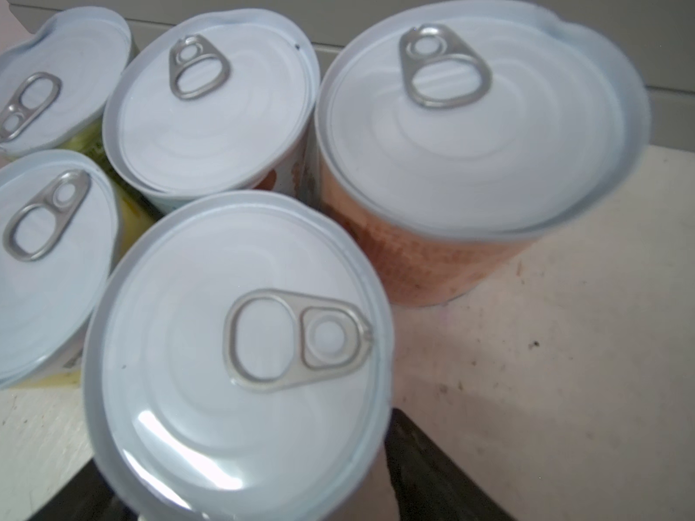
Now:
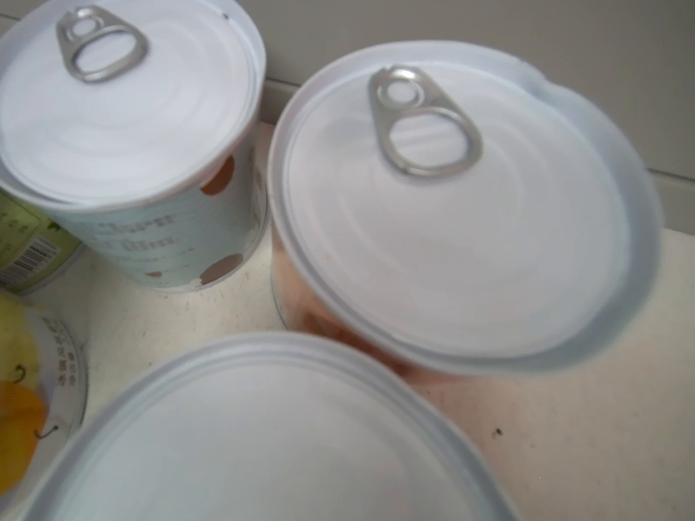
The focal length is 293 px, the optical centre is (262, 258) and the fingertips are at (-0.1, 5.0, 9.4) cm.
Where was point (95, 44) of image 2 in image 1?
[193, 67]
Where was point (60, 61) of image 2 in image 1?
[168, 80]
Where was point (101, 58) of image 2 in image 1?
[196, 80]
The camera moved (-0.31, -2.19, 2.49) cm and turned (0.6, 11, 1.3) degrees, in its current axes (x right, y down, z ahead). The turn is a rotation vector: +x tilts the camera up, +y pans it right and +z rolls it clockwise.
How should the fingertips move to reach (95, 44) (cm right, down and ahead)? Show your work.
In image 1: (193, 67)
Lens distortion: small
Corrected for the turn = (193, 67) rotated by (-0.6, -11, -1.3) degrees = (126, 61)
Parallax in x = 126 − 95 = 31 px
Pixels from centre = 126 − 262 = -136 px
Depth = (focal length × move right − pixels from centre × move ahead) / parallax = (293 × (-0.31) − (-136) × 2.49) / 31 = (-90.83 − (-338.64)) / 31 = 247.81 / 31 = 8.0 cm
Right of the camera ≈ -4.6 cm
Down from the camera ≈ -5.5 cm
Offset = (right, down, depth) − fingertips = (-4.6, -5.5, 8.0) − (-0.1, 5.0, 9.4) = (-4.5, -10.5, -1.4) cm
Would the fingertips close on that exact spot? no
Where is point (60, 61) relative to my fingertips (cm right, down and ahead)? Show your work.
In image 1: (168, 80)
Lens distortion: small
Corrected for the turn = (168, 80) rotated by (-0.6, -11, -1.3) degrees = (97, 72)
Parallax in x = 97 − 60 = 37 px
Pixels from centre = 97 − 262 = -165 px
Depth = (focal length × move right − pixels from centre × move ahead) / parallax = (293 × (-0.31) − (-165) × 2.49) / 37 = (-90.83 − (-410.85)) / 37 = 320.02 / 37 = 8.6 cm
Right of the camera ≈ -6.0 cm
Down from the camera ≈ -5.5 cm
Offset = (right, down, depth) − fingertips = (-6.0, -5.5, 8.6) − (-0.1, 5.0, 9.4) = (-5.9, -10.5, -0.8) cm
Would the fingertips close on that exact spot? no
